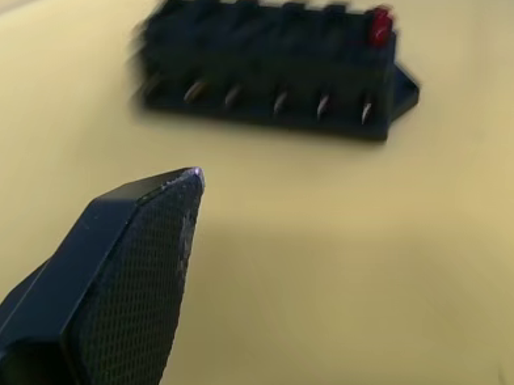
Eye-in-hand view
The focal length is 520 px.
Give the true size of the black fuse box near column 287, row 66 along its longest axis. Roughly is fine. Approximately 94 millimeters.
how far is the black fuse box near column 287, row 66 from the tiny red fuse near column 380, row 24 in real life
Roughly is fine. It comes to 33 millimeters.
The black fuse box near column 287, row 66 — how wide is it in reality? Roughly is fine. 42 millimeters, roughly.
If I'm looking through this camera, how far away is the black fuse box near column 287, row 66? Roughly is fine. About 166 millimeters from the camera.
